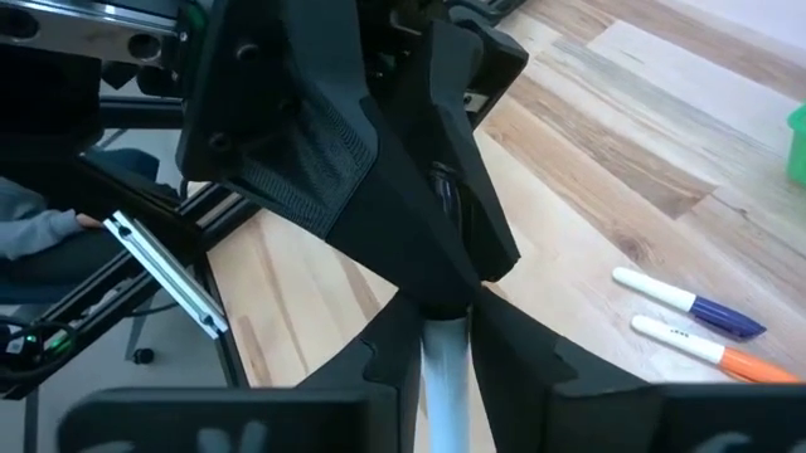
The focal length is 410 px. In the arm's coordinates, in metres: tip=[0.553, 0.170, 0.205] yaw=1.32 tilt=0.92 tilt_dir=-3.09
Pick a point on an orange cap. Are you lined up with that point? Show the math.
Orange cap: pixel (752, 366)
Spot straight below the gripper: (443, 298)
Offset right in the image ≈ 0.130 m
Offset up in the image ≈ 0.008 m (measured parallel to the ground, though from here the point appears below the landing spot)
Image right, in the arm's axes = (cos(yaw), sin(yaw)) = (cos(1.32), sin(1.32)) = (0.248, 0.969)
Image up, in the arm's axes = (-sin(yaw), cos(yaw)) = (-0.969, 0.248)
Move = offset right × image right + offset up × image up = 0.130 × (0.248, 0.969) + 0.008 × (-0.969, 0.248) = (0.024, 0.128) m
New position = tip + move = (0.553, 0.170) + (0.024, 0.128) = (0.577, 0.298) m
Distance to move = √(0.024² + 0.128²) = 0.130 m
Lined up (within 0.02 m)? 0.130 ≥ 0.02, so no
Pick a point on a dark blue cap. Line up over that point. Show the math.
Dark blue cap: pixel (724, 318)
Spot straight below the gripper: (443, 298)
Offset right in the image ≈ 0.126 m
Offset up in the image ≈ 0.037 m (measured parallel to the ground, though from here the point appears below the landing spot)
Image right, in the arm's axes = (cos(yaw), sin(yaw)) = (cos(1.32), sin(1.32)) = (0.248, 0.969)
Image up, in the arm's axes = (-sin(yaw), cos(yaw)) = (-0.969, 0.248)
Move = offset right × image right + offset up × image up = 0.126 × (0.248, 0.969) + 0.037 × (-0.969, 0.248) = (-0.005, 0.131) m
New position = tip + move = (0.553, 0.170) + (-0.005, 0.131) = (0.548, 0.301) m
Distance to move = √((-0.005)² + 0.131²) = 0.131 m
Lined up to begin with (within 0.02 m)? 0.131 ≥ 0.02, so no
